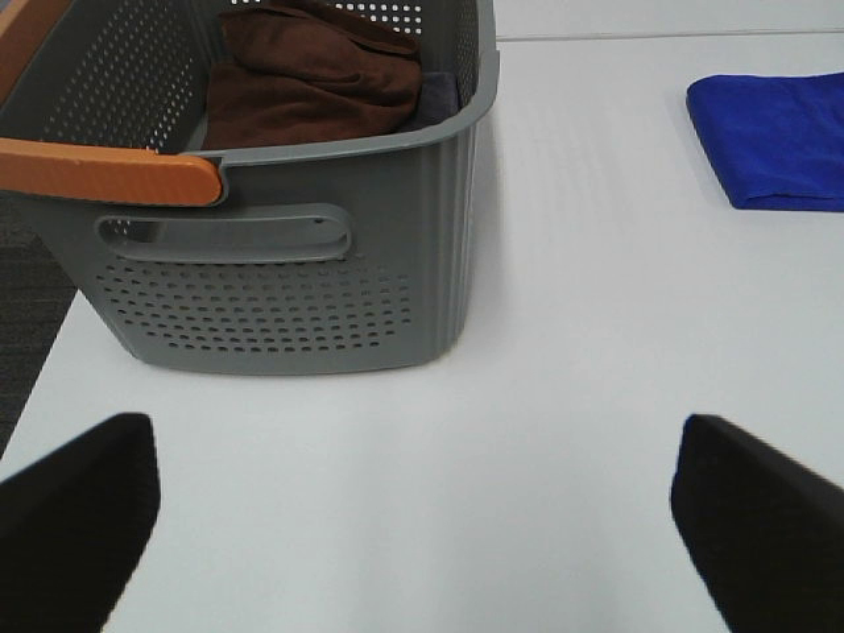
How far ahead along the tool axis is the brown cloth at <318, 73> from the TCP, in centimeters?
43.6
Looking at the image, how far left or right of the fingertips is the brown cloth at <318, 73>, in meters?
0.073 to the left
